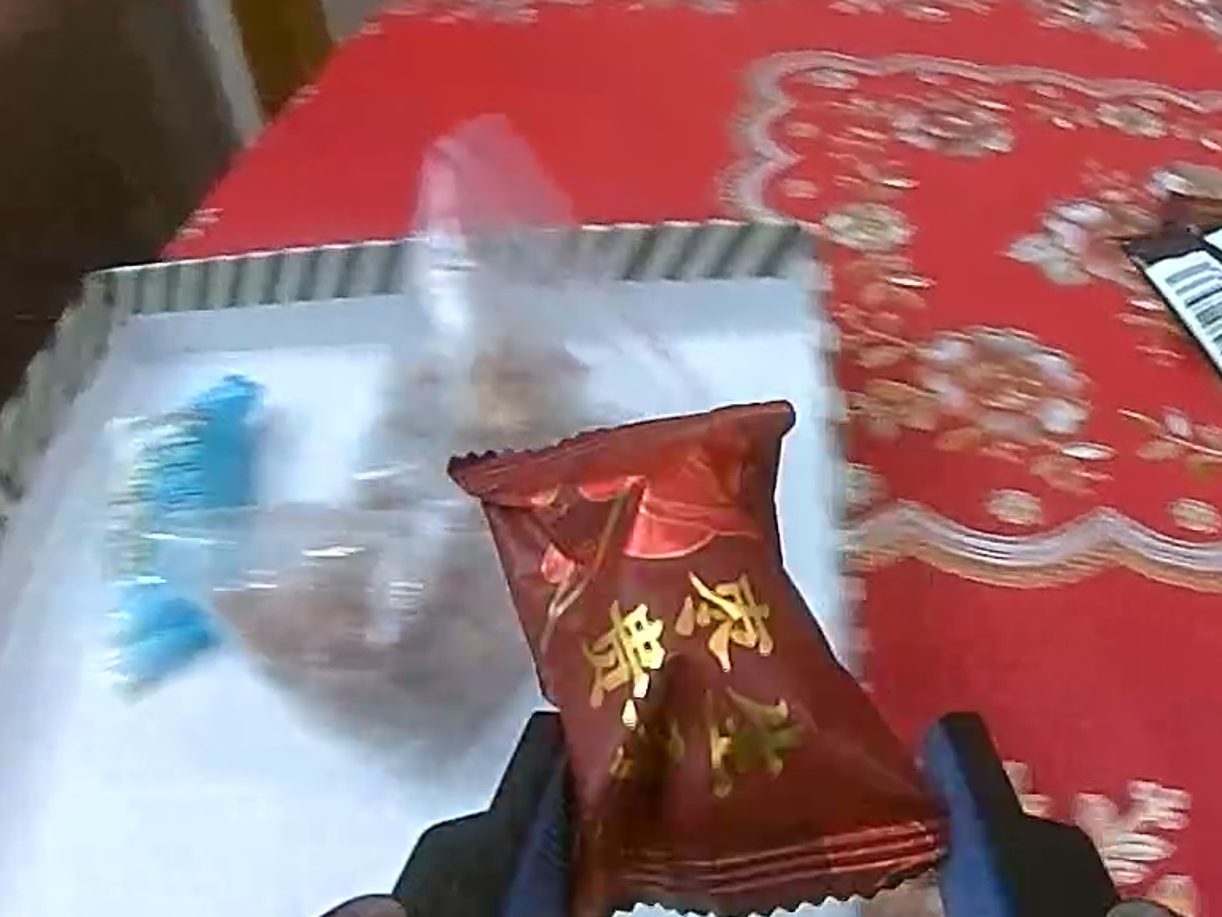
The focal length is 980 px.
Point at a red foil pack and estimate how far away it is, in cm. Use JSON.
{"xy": [739, 777], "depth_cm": 10.2}
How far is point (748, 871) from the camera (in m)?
0.104
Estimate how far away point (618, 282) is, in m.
0.258
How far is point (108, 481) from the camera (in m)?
0.239
